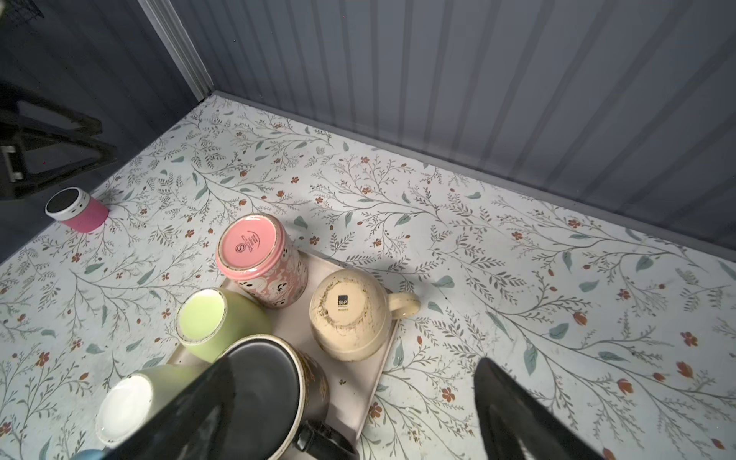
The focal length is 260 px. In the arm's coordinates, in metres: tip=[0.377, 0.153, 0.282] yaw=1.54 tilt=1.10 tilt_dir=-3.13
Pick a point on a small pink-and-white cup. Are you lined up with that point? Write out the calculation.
Small pink-and-white cup: at (259, 257)
Where the gripper would land if lowered straight down: (372, 411)
Error right in the image ≈ -0.123 m
Error up in the image ≈ 0.129 m
Image right, in the arm's axes = (cos(yaw), sin(yaw)) = (cos(1.54), sin(1.54)) = (0.031, 1.000)
Image up, in the arm's axes = (-sin(yaw), cos(yaw)) = (-1.000, 0.031)
Move = error right × image right + error up × image up = -0.123 × (0.031, 1.000) + 0.129 × (-1.000, 0.031) = (-0.133, -0.119) m
Goal = tip + move = (0.377, 0.153) + (-0.133, -0.119) = (0.244, 0.034) m
Distance to move = √((-0.133)² + (-0.119)²) = 0.178 m
Lined up (within 0.02 m)? 0.178 ≥ 0.02, so no
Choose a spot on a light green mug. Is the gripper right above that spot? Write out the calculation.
Light green mug: at (218, 317)
Where the gripper would land if lowered straight down: (372, 411)
Error right in the image ≈ -0.162 m
Error up in the image ≈ 0.073 m
Image right, in the arm's axes = (cos(yaw), sin(yaw)) = (cos(1.54), sin(1.54)) = (0.031, 1.000)
Image up, in the arm's axes = (-sin(yaw), cos(yaw)) = (-1.000, 0.031)
Move = error right × image right + error up × image up = -0.162 × (0.031, 1.000) + 0.073 × (-1.000, 0.031) = (-0.078, -0.160) m
Goal = tip + move = (0.377, 0.153) + (-0.078, -0.160) = (0.299, -0.007) m
Distance to move = √((-0.078)² + (-0.160)²) = 0.178 m
Lined up (within 0.02 m)? 0.178 ≥ 0.02, so no
